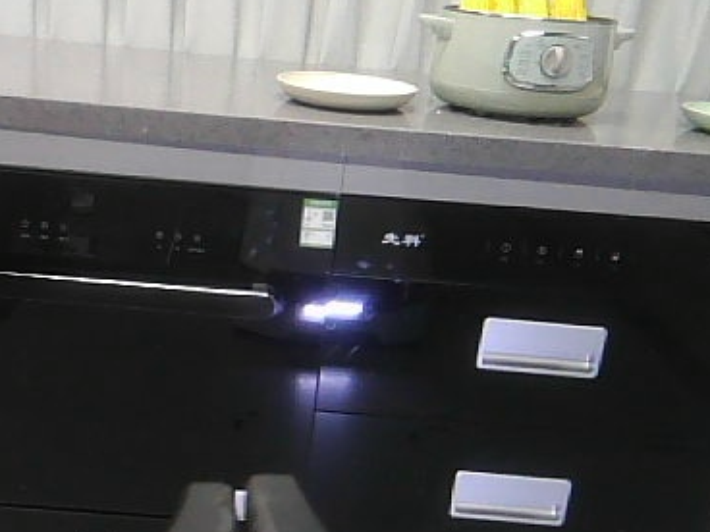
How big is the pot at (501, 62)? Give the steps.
True size ~ 22.7 cm
Opposite edges: (435, 57), (608, 71)
Apparent size = sqrt((608 - 435)**2 + (71 - 57)**2) = 174 px
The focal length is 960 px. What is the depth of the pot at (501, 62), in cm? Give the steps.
Depth = focal length * true size / apparent size = 960 * 22.7 / 174 = 125.2 cm
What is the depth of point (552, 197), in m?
1.216
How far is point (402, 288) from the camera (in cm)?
126.6
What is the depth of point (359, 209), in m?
1.230
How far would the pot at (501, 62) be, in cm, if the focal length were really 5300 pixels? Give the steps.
Depth = focal length * true size / apparent size = 5300 * 22.7 / 174 = 691.4 cm
